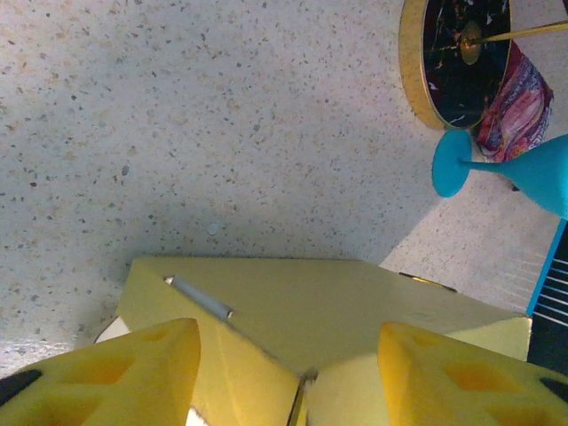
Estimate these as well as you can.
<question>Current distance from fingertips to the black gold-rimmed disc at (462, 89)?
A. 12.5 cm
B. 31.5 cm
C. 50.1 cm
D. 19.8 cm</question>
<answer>B</answer>
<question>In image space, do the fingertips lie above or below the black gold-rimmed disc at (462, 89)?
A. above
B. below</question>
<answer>B</answer>
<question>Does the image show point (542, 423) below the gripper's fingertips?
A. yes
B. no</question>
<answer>A</answer>
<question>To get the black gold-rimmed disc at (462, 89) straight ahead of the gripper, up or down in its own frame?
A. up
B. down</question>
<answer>A</answer>
